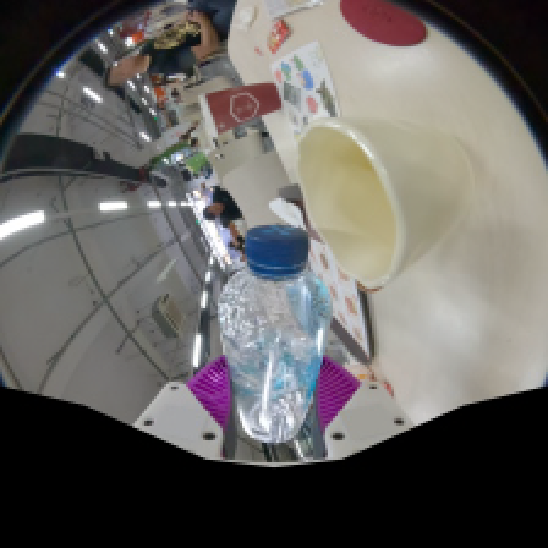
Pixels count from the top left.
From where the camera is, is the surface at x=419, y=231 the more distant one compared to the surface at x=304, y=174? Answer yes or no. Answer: no
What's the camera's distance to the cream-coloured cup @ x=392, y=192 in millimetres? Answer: 63
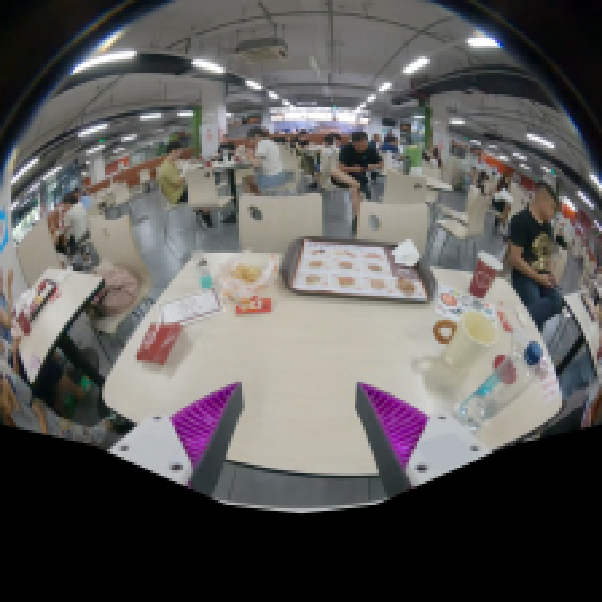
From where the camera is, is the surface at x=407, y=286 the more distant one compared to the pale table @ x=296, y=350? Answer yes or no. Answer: yes
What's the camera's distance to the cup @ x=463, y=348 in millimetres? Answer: 364
